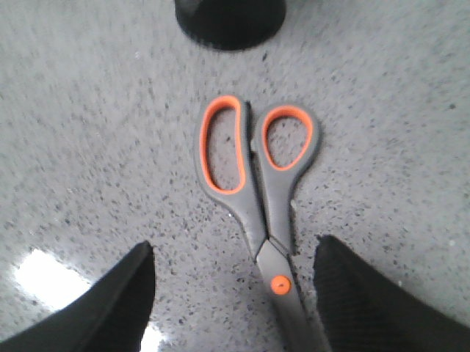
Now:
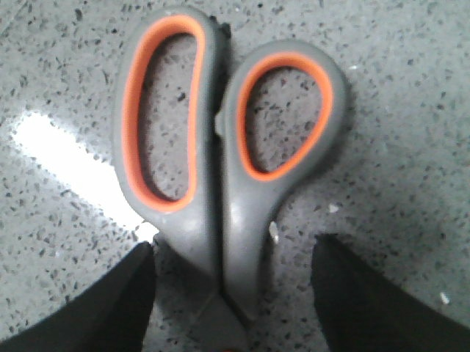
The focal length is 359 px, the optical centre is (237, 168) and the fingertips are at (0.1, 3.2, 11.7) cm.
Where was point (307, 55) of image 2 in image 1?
[294, 106]
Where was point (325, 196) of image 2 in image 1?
[320, 180]
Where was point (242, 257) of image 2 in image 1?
[278, 216]
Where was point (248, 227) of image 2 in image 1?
[278, 198]
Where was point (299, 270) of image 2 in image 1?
[313, 225]
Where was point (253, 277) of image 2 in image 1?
[287, 228]
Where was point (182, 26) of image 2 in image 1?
[226, 101]
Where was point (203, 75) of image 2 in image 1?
[241, 122]
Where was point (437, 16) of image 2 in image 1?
[358, 85]
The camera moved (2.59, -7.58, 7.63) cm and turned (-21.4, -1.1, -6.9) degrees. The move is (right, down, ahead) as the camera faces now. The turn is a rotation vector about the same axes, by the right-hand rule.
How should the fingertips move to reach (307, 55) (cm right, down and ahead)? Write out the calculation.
Match in image 1: (294, 106)
Lens distortion: small
Corrected for the turn = (294, 106) rotated by (21.4, 1.1, 6.9) degrees = (327, -40)
Shift in y = -40 − 55 = -95 px
Pixels from centre = -40 − 168 = -208 px
Depth = (focal length × move down − pixels from centre × move ahead) / shift = (359 × (-7.58) − (-208) × 7.63) / (-95) = (-2721.22 − (-1587.04)) / (-95) = -1134.18 / (-95) = 11.9 cm
Right of the camera = (x − centre x) × depth / focal length = (307 − 237) × 11.9 / 359 = 2.3 cm
Down from the camera = (y − centre y) × depth / focal length = (55 − 168) × 11.9 / 359 = -3.7 cm
From the fingertips = (right, down, depth) − fingertips = (2.3, -3.7, 11.9) − (0.1, 3.2, 11.7) = (2.2, -6.9, 0.2) cm
Between the fingers? no
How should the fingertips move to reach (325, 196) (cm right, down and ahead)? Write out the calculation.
Match in image 1: (320, 180)
Lens distortion: small
Corrected for the turn = (320, 180) rotated by (21.4, 1.1, 6.9) degrees = (338, 52)
Shift in y = 52 − 196 = -144 px
Pixels from centre = 52 − 168 = -116 px
Depth = (focal length × move down − pixels from centre × move ahead) / shift = (359 × (-7.58) − (-116) × 7.63) / (-144) = (-2721.22 − (-885.08)) / (-144) = -1836.14 / (-144) = 12.8 cm
Right of the camera = (x − centre x) × depth / focal length = (325 − 237) × 12.8 / 359 = 3.1 cm
Down from the camera = (y − centre y) × depth / focal length = (196 − 168) × 12.8 / 359 = 1.0 cm
From the fingertips = (right, down, depth) − fingertips = (3.1, 1.0, 12.8) − (0.1, 3.2, 11.7) = (3.0, -2.2, 1.1) cm
Between the fingers? no
